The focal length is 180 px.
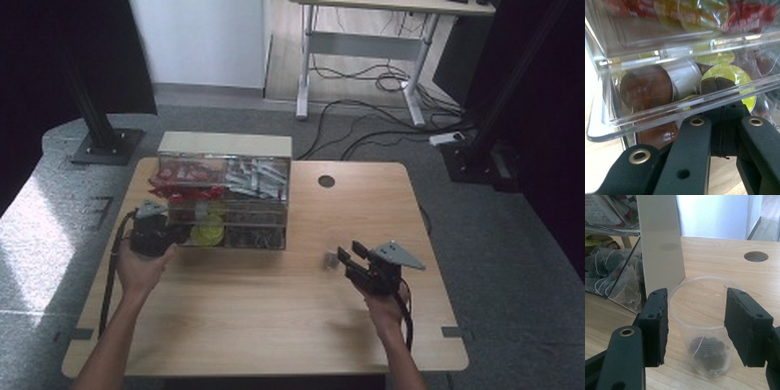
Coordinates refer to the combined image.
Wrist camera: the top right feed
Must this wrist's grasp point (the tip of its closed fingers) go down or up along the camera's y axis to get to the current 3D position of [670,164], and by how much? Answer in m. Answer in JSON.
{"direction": "down", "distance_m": 0.019}

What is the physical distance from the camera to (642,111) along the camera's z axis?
15.4cm

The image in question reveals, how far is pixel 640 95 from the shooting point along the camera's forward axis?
0.526 ft

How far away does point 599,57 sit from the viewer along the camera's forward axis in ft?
0.416

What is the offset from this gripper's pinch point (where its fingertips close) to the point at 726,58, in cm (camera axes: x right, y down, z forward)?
(2.1, -4.1, 6.6)

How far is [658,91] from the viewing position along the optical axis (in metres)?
0.166

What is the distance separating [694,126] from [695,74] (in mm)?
102

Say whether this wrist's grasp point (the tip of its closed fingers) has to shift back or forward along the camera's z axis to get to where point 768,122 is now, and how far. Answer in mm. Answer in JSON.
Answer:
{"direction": "back", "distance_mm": 35}

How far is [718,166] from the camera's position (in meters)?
0.210

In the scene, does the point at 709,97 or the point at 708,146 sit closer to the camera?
the point at 708,146

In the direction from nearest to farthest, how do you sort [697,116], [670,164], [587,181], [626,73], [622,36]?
1. [670,164]
2. [697,116]
3. [622,36]
4. [626,73]
5. [587,181]

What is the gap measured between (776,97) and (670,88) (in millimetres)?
125

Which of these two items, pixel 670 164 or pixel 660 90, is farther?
pixel 660 90

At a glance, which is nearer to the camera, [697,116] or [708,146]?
[708,146]

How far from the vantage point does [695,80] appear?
6.83 inches

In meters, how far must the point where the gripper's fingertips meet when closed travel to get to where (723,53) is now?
0.085

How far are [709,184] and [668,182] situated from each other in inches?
6.70

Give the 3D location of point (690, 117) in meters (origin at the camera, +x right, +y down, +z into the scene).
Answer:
(0.004, 0.010, 0.085)

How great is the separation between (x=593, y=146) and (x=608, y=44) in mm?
141

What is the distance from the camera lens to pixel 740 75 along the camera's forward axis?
0.168m

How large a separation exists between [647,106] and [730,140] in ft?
0.306

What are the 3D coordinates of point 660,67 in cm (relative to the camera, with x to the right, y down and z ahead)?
(-2.0, -2.8, 17.4)

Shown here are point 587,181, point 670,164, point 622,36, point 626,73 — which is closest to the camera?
point 670,164

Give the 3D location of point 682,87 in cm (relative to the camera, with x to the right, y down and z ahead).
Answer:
(0.1, -1.0, 17.6)

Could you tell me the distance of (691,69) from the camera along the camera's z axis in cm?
17.2

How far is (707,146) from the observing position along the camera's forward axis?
0.062 meters
